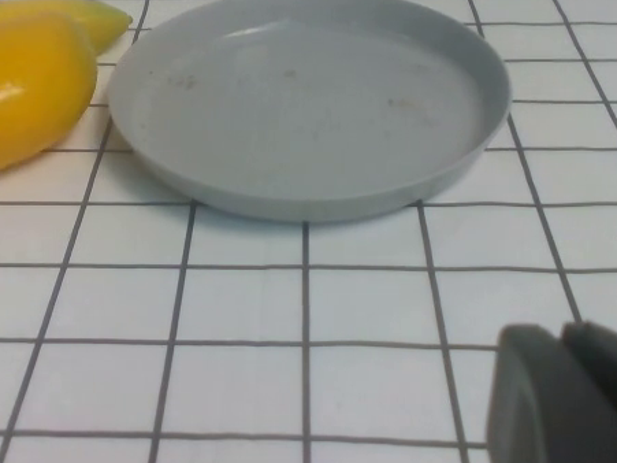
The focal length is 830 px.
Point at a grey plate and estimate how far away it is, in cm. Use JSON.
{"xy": [308, 204], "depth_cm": 33.9}
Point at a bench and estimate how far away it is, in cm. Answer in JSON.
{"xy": [220, 369], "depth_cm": 29.5}
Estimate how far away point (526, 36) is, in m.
0.47
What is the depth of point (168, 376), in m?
0.29
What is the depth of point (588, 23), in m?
0.48
